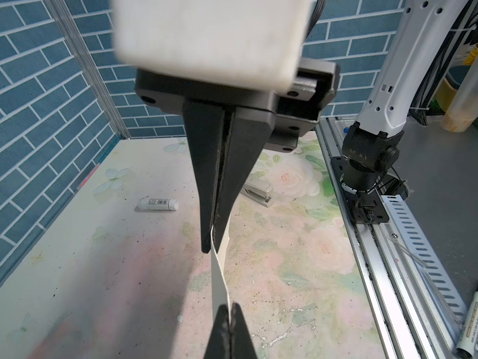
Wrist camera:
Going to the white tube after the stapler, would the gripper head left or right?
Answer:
Left.
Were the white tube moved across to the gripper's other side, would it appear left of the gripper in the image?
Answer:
No.
